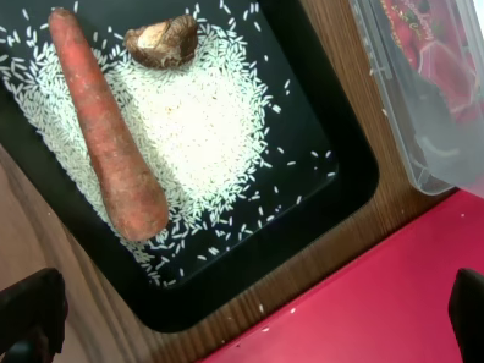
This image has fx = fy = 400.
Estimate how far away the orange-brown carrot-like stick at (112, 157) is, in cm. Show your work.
Actual size ≈ 13.2 cm
Opposite edges: (50, 32), (152, 236)
Apparent size = √((152 − 50)² + (236 − 32)²) = 228 px
Depth = focal length × actual size / apparent size = 400 × 13.2 / 228 = 23.2 cm
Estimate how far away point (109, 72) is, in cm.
25.0
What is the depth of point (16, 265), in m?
0.25
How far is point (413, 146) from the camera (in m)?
0.32
